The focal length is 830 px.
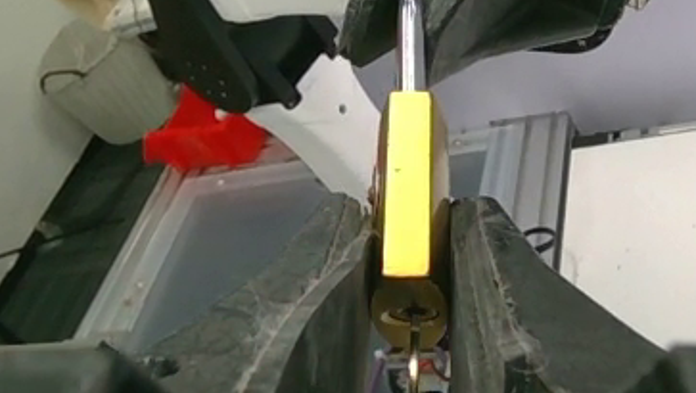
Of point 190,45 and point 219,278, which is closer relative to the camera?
point 190,45

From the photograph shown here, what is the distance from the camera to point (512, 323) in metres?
0.084

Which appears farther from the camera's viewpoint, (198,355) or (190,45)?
(190,45)

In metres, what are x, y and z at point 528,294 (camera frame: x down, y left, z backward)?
(0.011, -0.020, -0.092)

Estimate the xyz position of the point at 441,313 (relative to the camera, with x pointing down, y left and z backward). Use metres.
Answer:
(0.017, -0.014, -0.123)

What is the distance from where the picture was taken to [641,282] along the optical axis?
709mm

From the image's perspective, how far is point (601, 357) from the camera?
7.3 cm

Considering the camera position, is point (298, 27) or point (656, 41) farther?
point (656, 41)

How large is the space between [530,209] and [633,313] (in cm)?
16.4

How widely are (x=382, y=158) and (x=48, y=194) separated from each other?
2.825 meters

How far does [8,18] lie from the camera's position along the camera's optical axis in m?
2.689

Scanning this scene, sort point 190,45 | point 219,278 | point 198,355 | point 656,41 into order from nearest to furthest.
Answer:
point 198,355 < point 190,45 < point 656,41 < point 219,278

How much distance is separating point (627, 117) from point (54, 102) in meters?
2.310

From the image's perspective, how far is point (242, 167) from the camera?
1103mm

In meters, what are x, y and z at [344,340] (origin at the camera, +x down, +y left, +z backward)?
(0.013, 0.000, -0.081)

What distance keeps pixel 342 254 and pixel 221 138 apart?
3.261ft

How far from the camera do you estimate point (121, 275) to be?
1.063 meters

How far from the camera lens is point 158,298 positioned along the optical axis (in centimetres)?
100.7

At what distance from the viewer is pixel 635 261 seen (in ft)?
2.379

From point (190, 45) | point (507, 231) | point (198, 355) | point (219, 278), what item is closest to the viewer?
point (198, 355)

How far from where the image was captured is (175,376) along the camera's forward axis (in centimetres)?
6.5

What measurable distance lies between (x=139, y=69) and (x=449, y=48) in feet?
8.821

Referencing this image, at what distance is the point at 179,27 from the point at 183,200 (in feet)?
2.141
